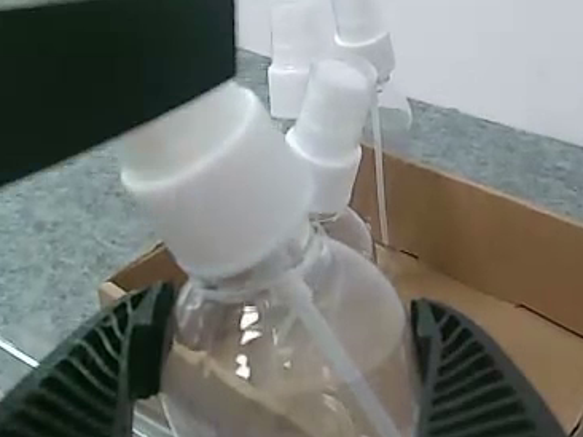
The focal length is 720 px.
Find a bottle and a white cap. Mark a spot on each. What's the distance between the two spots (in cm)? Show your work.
Bottle: pixel (290, 378), depth ≈ 10.5 cm
White cap: pixel (223, 190), depth ≈ 9.3 cm
Offset across the image ≈ 2.9 cm
Depth offset = 10.5 − 9.3 = 1.2 cm
Total distance = √(offset across the image² + depth offset²) = √(2.9² + 1.2²) = 3.1 cm
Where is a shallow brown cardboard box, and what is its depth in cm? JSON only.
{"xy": [563, 291], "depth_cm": 29.8}
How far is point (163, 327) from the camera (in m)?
0.11
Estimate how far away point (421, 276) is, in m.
0.34
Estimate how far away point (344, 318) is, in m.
0.11
